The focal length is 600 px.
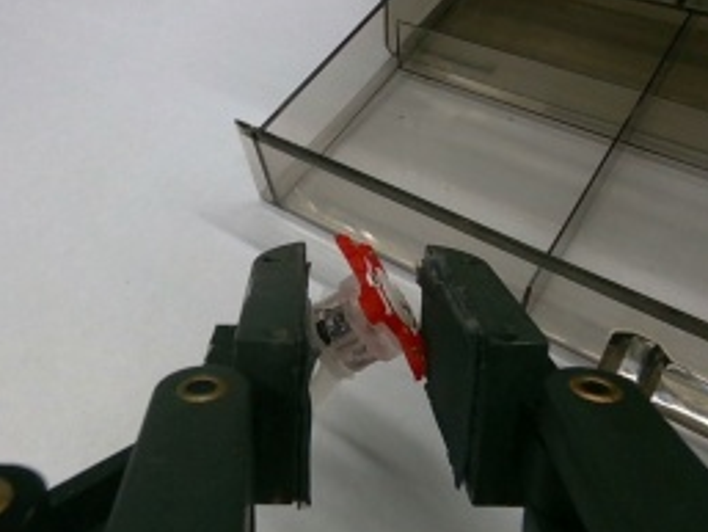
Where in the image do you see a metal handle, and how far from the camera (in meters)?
[701, 412], 0.111 meters

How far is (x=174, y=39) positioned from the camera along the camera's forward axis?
22.4cm

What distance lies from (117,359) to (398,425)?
71mm

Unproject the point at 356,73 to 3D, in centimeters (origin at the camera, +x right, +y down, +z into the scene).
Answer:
(0.1, -5.8, 17.9)

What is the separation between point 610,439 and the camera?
0.063 metres

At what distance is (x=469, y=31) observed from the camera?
0.204 meters

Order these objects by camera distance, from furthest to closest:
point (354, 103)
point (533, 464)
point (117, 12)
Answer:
1. point (117, 12)
2. point (354, 103)
3. point (533, 464)

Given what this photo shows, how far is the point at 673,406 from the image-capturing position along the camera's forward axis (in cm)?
11.3

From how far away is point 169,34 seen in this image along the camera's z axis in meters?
0.226

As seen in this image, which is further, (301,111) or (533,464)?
(301,111)

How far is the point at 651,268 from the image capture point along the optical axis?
0.148m

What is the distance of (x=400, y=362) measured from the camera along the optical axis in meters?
0.141

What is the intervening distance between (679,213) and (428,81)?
3.27 inches

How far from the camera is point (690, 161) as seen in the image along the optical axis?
0.542 feet

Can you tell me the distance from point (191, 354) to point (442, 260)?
0.077 meters

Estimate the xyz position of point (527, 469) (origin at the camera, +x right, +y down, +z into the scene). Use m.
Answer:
(0.021, 0.025, 0.076)

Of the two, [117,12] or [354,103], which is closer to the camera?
[354,103]

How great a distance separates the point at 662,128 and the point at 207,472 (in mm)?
165
